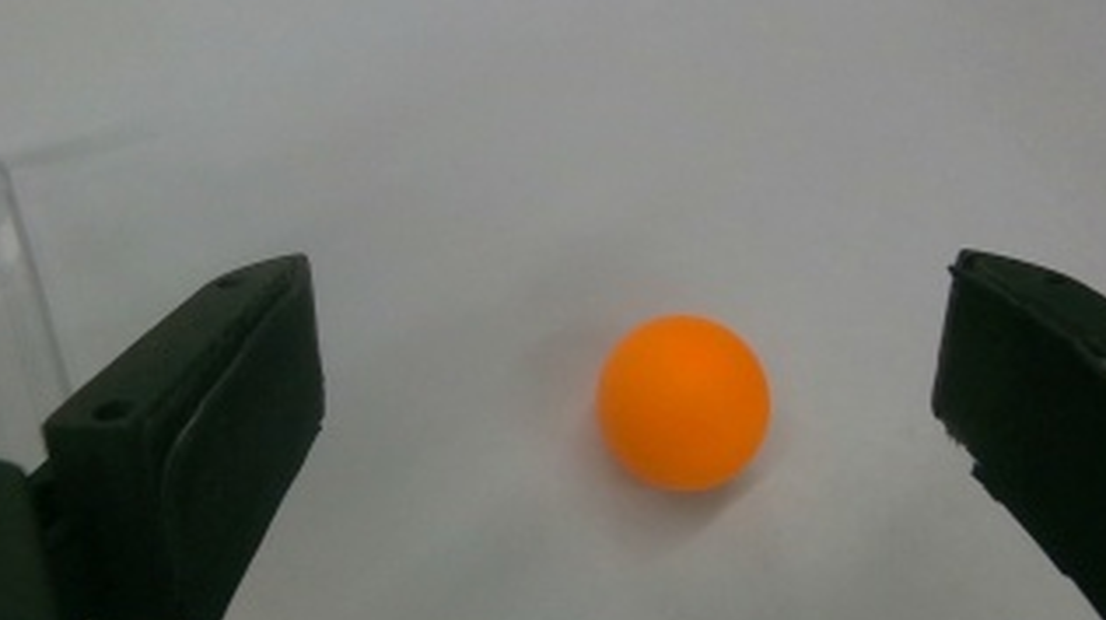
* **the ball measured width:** 3.9 centimetres
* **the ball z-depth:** 16.5 centimetres
